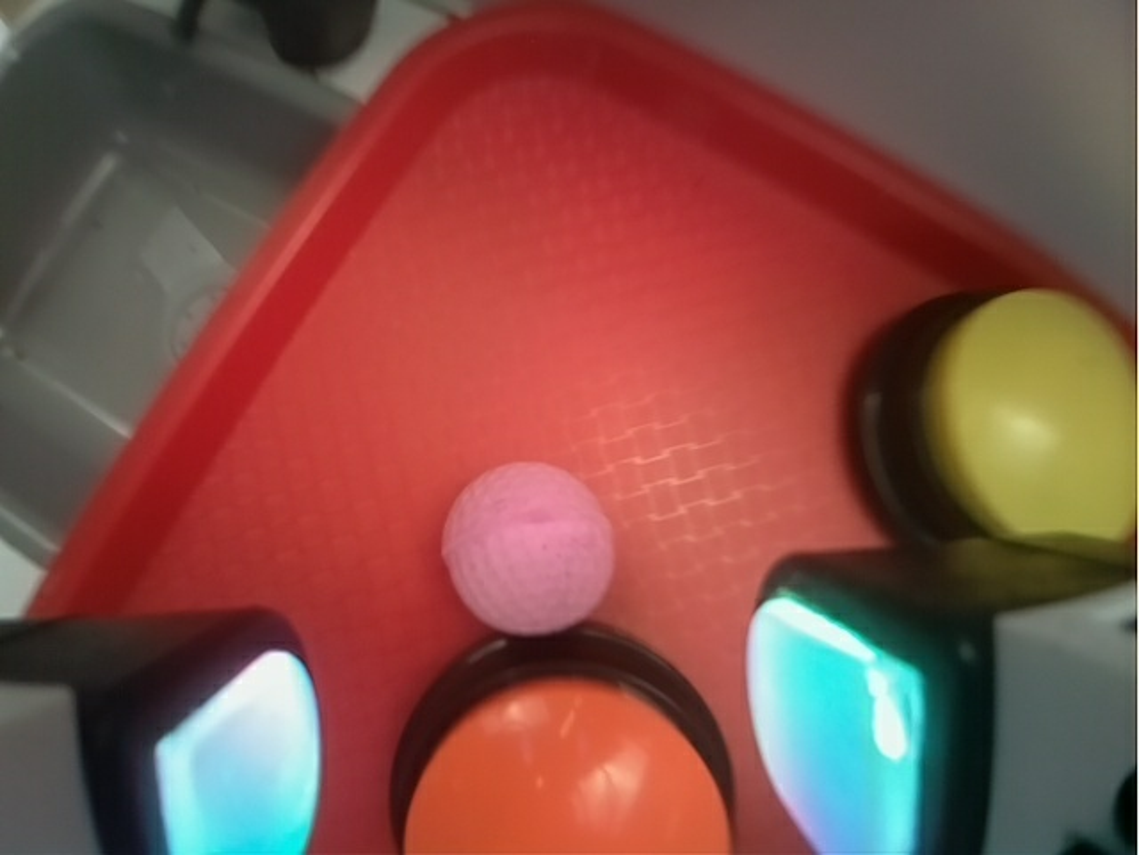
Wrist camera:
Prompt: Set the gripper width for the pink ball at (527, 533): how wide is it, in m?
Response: Just about 0.039 metres.

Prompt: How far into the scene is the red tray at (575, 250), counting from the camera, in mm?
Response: Roughly 179 millimetres from the viewpoint.

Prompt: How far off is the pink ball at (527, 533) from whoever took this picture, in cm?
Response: Estimated at 12.6 centimetres.

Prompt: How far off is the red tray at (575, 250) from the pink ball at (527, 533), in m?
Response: About 0.095 metres, straight-line.

